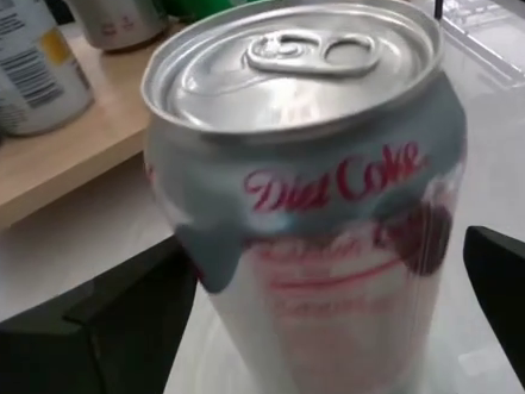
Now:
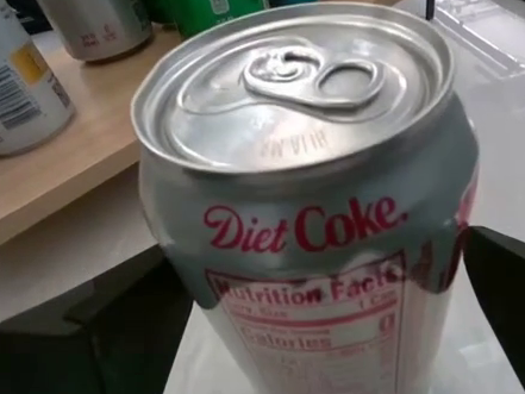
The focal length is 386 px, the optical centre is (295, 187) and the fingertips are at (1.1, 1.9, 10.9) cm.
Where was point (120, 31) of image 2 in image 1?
[138, 21]
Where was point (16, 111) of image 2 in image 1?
[41, 91]
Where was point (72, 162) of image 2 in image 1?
[89, 143]
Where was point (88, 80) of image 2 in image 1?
[106, 67]
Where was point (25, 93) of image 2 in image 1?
[50, 74]
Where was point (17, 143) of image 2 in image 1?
[39, 123]
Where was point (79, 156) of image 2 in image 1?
[96, 138]
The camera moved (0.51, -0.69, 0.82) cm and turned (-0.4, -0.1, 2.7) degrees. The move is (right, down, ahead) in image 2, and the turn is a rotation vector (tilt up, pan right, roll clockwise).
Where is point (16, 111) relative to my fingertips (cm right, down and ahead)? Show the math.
Match in image 1: (41, 91)
Lens distortion: small
With the camera's turn undone = (41, 91) rotated by (0.4, 0.1, -2.7) degrees = (37, 100)
Parallax in x = 37 - 16 = 21 px
Pixels from centre = 37 - 295 = -258 px
Depth = (focal length · move right - pixels from centre · move ahead) / parallax = (386 · 0.51 - (-258) · 0.82) / 21 = (196.86 - (-211.56)) / 21 = 408.42 / 21 = 19.4 cm
Right of the camera ≈ -14.2 cm
Down from the camera ≈ -3.9 cm
Offset = (right, down, depth) - fingertips = (-14.2, -3.9, 19.4) - (1.1, 1.9, 10.9) = (-15.3, -5.8, 8.5) cm
Is that point where the fingertips would close? no
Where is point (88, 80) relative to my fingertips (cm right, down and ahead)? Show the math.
Match in image 1: (106, 67)
Lens distortion: small
With the camera's turn undone = (106, 67) rotated by (0.4, 0.1, -2.7) degrees = (101, 73)
Parallax in x = 101 - 88 = 13 px
Pixels from centre = 101 - 295 = -194 px
Depth = (focal length · move right - pixels from centre · move ahead) / parallax = (386 · 0.51 - (-194) · 0.82) / 13 = (196.86 - (-159.08)) / 13 = 355.94 / 13 = 27.4 cm
Right of the camera = (x - centre x) · depth / focal length = (88 - 295) · 27.4 / 386 = -14.7 cm
Down from the camera = (y - centre y) · depth / focal length = (80 - 187) · 27.4 / 386 = -7.6 cm
Offset = (right, down, depth) - fingertips = (-14.7, -7.6, 27.4) - (1.1, 1.9, 10.9) = (-15.8, -9.5, 16.5) cm
Is that point where the fingertips would close? no
